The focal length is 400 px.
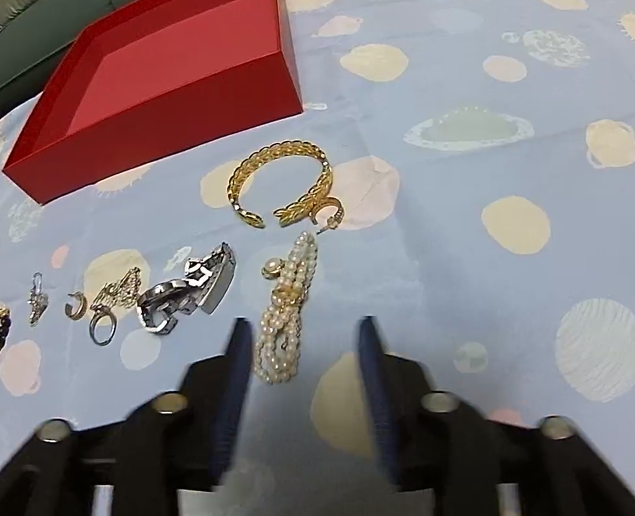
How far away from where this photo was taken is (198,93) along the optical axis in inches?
8.50

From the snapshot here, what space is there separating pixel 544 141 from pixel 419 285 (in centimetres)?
11.1

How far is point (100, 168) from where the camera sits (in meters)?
0.256

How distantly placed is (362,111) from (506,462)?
0.685 feet

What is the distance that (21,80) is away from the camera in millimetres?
806

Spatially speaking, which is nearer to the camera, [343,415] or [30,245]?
[343,415]

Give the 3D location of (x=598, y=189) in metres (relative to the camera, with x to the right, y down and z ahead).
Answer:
(0.144, -0.031, 0.165)

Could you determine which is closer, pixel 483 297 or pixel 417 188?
pixel 483 297

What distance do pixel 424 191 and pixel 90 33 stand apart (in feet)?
1.398

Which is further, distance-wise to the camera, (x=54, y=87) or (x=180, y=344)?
(x=54, y=87)

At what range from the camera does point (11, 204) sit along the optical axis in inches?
11.79

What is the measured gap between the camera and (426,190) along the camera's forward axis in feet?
0.630

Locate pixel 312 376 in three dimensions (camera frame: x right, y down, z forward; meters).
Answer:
(-0.002, 0.050, 0.163)

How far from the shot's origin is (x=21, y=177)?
0.803ft

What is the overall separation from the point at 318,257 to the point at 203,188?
0.300 ft

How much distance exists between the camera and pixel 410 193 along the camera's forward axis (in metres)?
0.194

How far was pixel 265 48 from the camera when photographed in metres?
0.294
